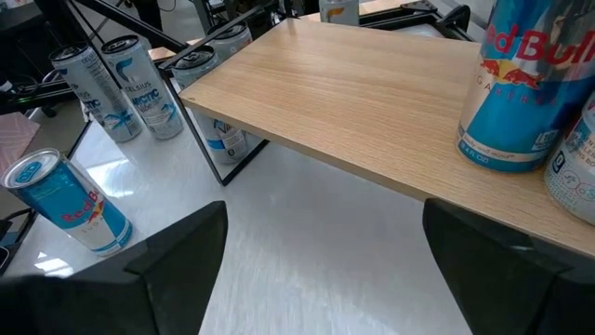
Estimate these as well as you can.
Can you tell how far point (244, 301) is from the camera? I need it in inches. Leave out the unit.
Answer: 12
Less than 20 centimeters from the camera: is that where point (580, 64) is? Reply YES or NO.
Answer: YES
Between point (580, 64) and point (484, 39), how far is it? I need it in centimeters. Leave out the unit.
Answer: 4
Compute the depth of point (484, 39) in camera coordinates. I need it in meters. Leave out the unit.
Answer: 0.16
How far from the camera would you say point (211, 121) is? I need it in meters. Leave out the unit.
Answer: 0.38
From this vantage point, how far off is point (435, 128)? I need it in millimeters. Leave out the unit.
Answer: 224
